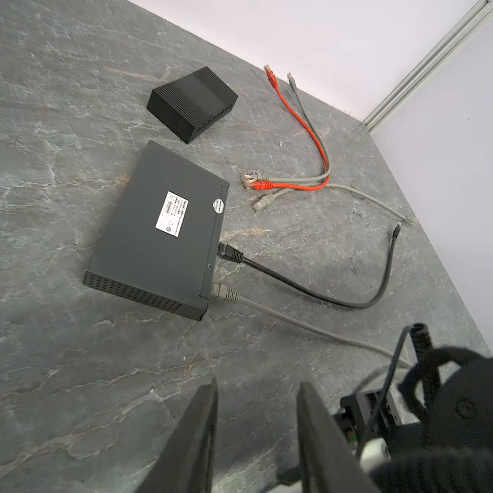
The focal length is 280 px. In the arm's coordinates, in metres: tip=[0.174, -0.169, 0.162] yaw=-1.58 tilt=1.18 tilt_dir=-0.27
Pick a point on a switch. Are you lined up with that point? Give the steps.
Switch: pixel (160, 230)
Spot straight below the gripper: (133, 435)
Offset right in the picture ≈ -0.018 m, ignoring height (the point only appears right of the landing spot because of the viewpoint)
Offset up in the picture ≈ 0.147 m
Picture right, in the arm's axes = (cos(yaw), sin(yaw)) = (cos(-1.58), sin(-1.58)) = (-0.009, -1.000)
Picture up, in the arm's axes = (-sin(yaw), cos(yaw)) = (1.000, -0.009)
Move = offset right × picture right + offset up × picture up = -0.018 × (-0.009, -1.000) + 0.147 × (1.000, -0.009) = (0.147, 0.017) m
Target = tip + move = (0.174, -0.169) + (0.147, 0.017) = (0.321, -0.152) m
Distance to move = √(0.147² + 0.017²) = 0.148 m
Lined up (within 0.02 m)? 0.148 ≥ 0.02, so no
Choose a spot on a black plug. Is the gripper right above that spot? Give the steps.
Black plug: pixel (231, 254)
Spot straight below the gripper: (133, 435)
Offset right in the picture ≈ 0.061 m
Offset up in the picture ≈ 0.156 m
Picture right, in the arm's axes = (cos(yaw), sin(yaw)) = (cos(-1.58), sin(-1.58)) = (-0.009, -1.000)
Picture up, in the arm's axes = (-sin(yaw), cos(yaw)) = (1.000, -0.009)
Move = offset right × picture right + offset up × picture up = 0.061 × (-0.009, -1.000) + 0.156 × (1.000, -0.009) = (0.155, -0.062) m
Target = tip + move = (0.174, -0.169) + (0.155, -0.062) = (0.329, -0.231) m
Distance to move = √(0.155² + (-0.062)²) = 0.167 m
Lined up (within 0.02 m)? 0.167 ≥ 0.02, so no
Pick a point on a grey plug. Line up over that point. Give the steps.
Grey plug: pixel (224, 292)
Spot straight below the gripper: (133, 435)
Offset right in the picture ≈ 0.055 m
Offset up in the picture ≈ 0.112 m
Picture right, in the arm's axes = (cos(yaw), sin(yaw)) = (cos(-1.58), sin(-1.58)) = (-0.009, -1.000)
Picture up, in the arm's axes = (-sin(yaw), cos(yaw)) = (1.000, -0.009)
Move = offset right × picture right + offset up × picture up = 0.055 × (-0.009, -1.000) + 0.112 × (1.000, -0.009) = (0.112, -0.056) m
Target = tip + move = (0.174, -0.169) + (0.112, -0.056) = (0.286, -0.225) m
Distance to move = √(0.112² + (-0.056)²) = 0.125 m
Lined up already (within 0.02 m)? 0.125 ≥ 0.02, so no
